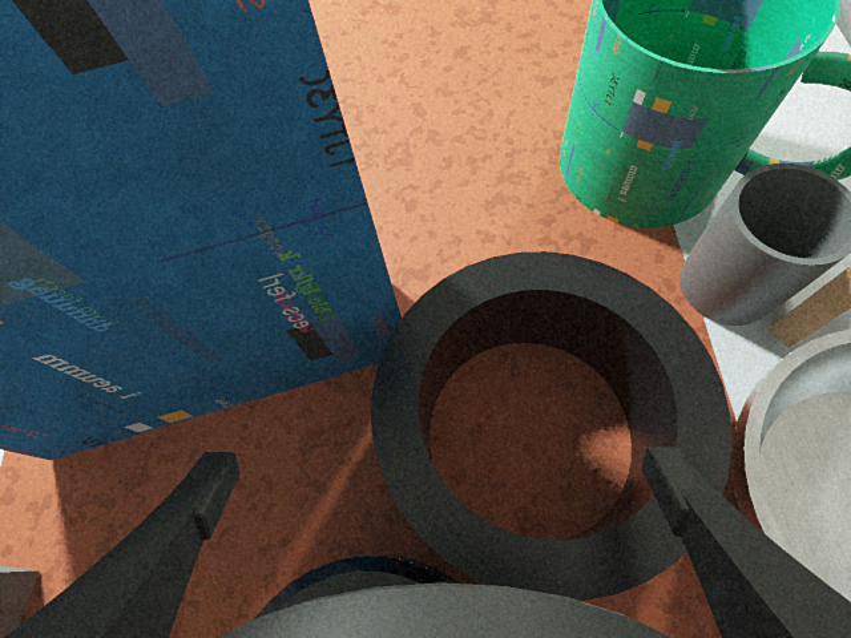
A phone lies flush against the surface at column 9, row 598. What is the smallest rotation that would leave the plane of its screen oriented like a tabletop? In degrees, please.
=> 90
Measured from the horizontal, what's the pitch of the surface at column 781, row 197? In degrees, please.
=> 89
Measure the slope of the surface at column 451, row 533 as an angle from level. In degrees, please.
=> 0
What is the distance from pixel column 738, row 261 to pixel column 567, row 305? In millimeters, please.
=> 61
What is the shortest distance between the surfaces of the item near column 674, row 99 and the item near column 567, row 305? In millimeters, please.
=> 53
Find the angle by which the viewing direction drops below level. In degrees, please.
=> 65
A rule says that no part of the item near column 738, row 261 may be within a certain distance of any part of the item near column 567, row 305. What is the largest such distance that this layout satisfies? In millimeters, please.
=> 34
